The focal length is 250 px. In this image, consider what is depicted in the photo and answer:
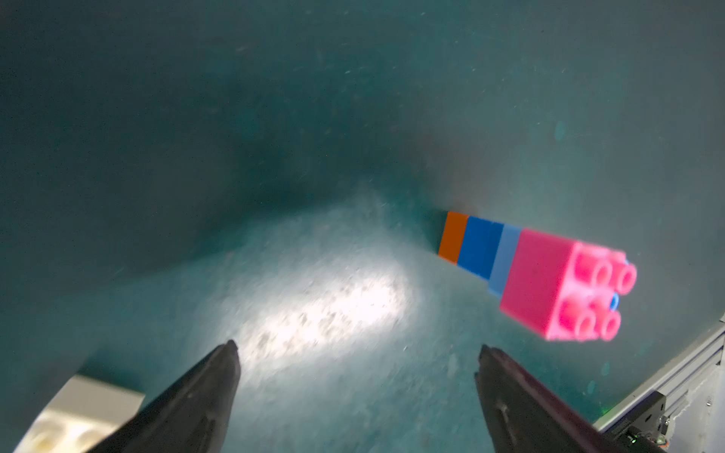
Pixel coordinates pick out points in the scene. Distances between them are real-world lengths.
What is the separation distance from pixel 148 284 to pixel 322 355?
10.1 centimetres

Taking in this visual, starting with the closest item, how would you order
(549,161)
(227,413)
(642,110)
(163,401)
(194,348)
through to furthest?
(163,401) < (227,413) < (194,348) < (549,161) < (642,110)

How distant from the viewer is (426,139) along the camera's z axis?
0.528 ft

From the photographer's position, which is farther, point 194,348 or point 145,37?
point 194,348

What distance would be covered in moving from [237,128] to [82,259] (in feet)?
0.284

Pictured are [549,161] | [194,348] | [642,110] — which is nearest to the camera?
[194,348]

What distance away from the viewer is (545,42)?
181 mm

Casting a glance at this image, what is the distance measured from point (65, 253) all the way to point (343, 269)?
0.416 ft

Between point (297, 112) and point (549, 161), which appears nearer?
point (297, 112)

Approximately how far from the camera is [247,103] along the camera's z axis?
0.123m

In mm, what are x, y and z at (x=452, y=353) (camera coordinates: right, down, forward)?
(74, 99, 201)

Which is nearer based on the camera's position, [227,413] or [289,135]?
[227,413]

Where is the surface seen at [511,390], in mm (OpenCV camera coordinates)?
(45, 47, 75)

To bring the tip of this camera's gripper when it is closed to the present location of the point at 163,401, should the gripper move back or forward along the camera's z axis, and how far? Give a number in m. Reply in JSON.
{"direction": "back", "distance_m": 0.029}

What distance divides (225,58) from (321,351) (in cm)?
15.8

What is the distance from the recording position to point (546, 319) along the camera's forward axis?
8.6 centimetres

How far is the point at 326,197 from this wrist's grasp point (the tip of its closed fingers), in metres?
0.082

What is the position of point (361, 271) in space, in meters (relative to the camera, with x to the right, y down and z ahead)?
(0.001, 0.030, 0.160)

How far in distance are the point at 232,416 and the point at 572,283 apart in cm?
18.0

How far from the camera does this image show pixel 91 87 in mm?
103

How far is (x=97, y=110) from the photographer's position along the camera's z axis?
0.105 metres

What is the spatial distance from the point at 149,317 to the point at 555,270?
17.6 centimetres

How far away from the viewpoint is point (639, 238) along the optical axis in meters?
0.270

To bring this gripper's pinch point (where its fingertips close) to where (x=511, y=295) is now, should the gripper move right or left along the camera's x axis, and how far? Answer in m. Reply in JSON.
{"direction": "right", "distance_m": 0.060}

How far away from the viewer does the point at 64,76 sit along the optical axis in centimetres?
10.0

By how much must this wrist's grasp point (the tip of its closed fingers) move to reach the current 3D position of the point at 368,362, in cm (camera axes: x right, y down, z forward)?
(0.6, 4.1, 7.9)

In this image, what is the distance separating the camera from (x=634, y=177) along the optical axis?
0.248 meters
